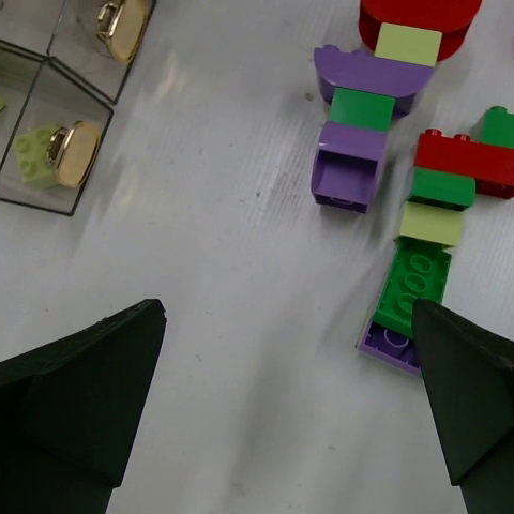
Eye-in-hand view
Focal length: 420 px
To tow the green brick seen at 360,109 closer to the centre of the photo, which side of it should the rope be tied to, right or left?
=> left
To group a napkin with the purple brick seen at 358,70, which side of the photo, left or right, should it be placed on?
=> right
